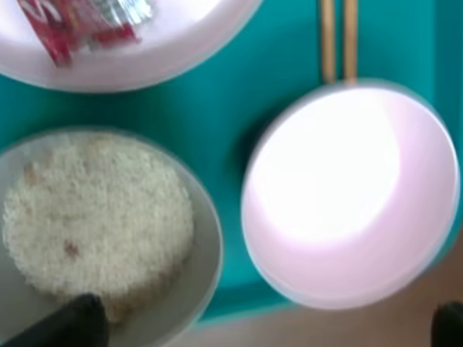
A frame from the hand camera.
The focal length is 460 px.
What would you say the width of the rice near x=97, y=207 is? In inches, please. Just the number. 3.7
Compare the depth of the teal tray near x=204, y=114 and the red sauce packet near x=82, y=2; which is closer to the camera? red sauce packet
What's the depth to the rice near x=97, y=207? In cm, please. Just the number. 23.8
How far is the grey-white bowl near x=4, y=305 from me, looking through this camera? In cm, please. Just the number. 22.0
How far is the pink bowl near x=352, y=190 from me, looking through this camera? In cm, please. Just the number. 27.6
